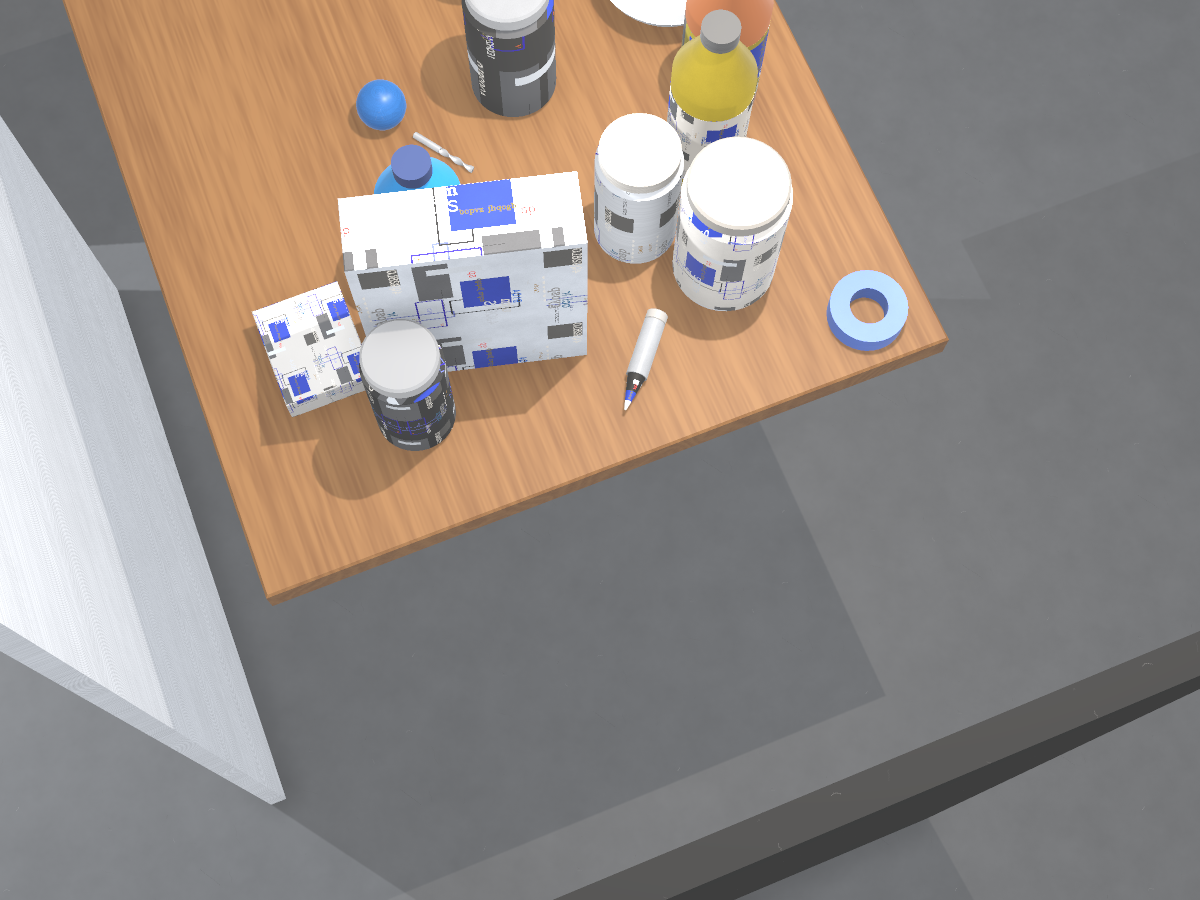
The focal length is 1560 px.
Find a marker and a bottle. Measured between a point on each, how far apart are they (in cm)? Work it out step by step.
Marker: at (644, 352), depth ≈ 127.4 cm
Bottle: at (712, 86), depth ≈ 119.8 cm
Gap in the image plane ≈ 20.6 cm
Depth gap = 127.4 − 119.8 = 7.6 cm
Total distance = √(gap in the image plane² + depth gap²) = √(20.6² + 7.6²) = 22.0 cm
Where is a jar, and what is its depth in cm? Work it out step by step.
Pixel: (407, 384)
Edges: (367, 395), (447, 374)
Apparent span = √((447 − 367)² + (395 − 374)²) = 83 px
Physical span ≈ 6.1 cm
Distance = focal length × physical span ÷ apparent span = 1560 × 6.1 ÷ 83 = 114.7 cm
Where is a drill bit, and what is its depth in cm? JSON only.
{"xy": [441, 151], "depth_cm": 134.7}
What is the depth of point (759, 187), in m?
1.176
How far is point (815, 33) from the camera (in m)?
2.370
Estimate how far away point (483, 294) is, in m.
1.153
